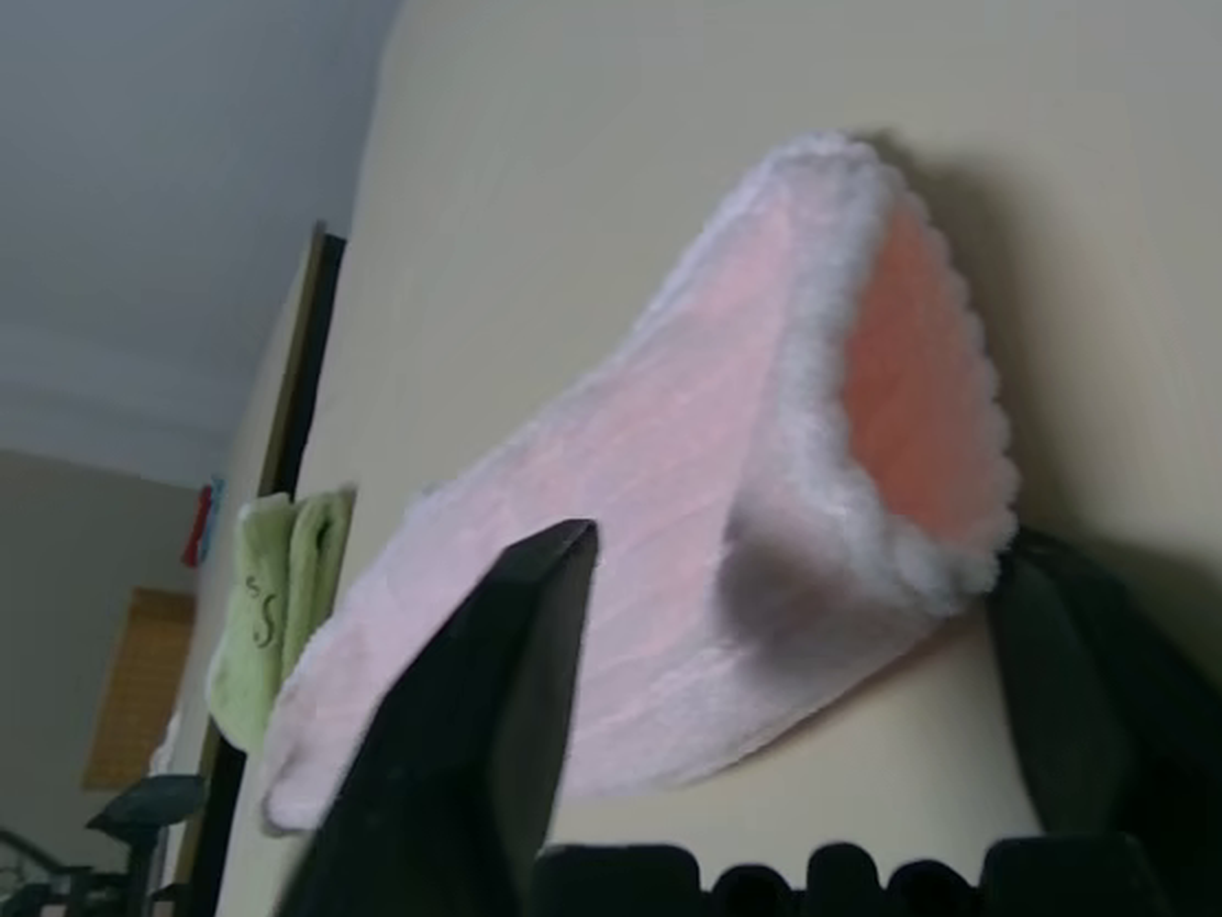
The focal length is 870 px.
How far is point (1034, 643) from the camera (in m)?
0.101
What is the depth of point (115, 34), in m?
1.374
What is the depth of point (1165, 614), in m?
0.102
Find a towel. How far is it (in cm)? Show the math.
Pixel: (291, 546)
Edges: (250, 752), (295, 507)
Span in pixels = √((295 - 250)² + (752 - 507)²) = 249 px
Actual span ≈ 16.0 cm
Depth = focal length · actual span / span in pixels = 870 · 16.0 / 249 = 55.9 cm
